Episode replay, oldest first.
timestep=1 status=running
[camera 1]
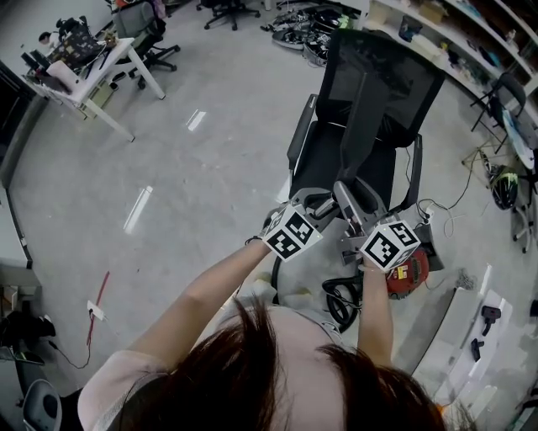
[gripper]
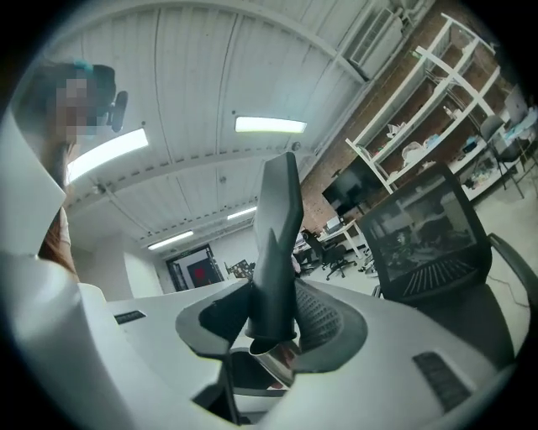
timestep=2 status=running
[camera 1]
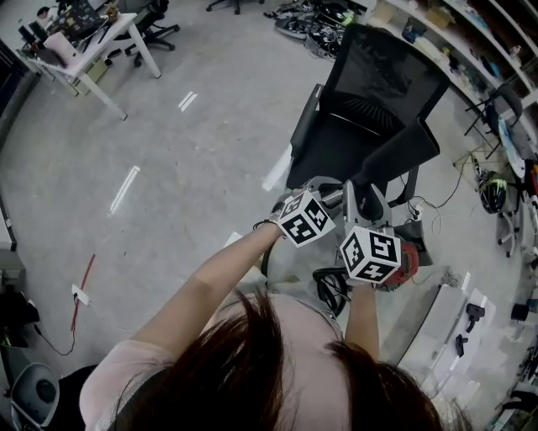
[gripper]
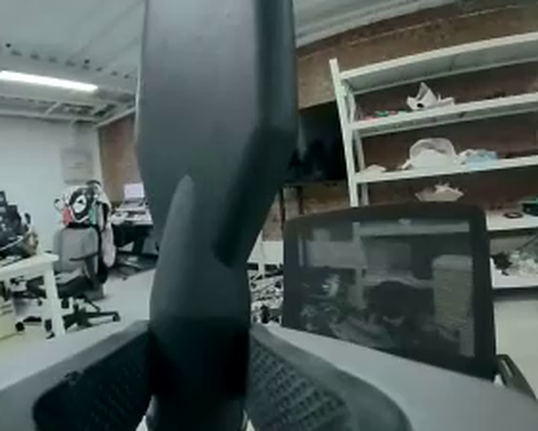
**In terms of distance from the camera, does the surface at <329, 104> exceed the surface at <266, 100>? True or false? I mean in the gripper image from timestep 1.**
true

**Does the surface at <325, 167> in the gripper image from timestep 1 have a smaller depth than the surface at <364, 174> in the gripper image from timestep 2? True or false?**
false

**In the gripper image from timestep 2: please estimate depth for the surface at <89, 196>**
2.09 meters

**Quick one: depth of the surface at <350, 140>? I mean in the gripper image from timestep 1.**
2.42 meters

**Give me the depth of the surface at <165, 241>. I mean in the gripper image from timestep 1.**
2.74 meters

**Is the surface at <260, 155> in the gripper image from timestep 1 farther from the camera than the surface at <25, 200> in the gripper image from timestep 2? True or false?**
false

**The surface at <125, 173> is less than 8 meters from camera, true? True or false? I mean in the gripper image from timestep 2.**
true

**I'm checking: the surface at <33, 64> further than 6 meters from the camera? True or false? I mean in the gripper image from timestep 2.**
false

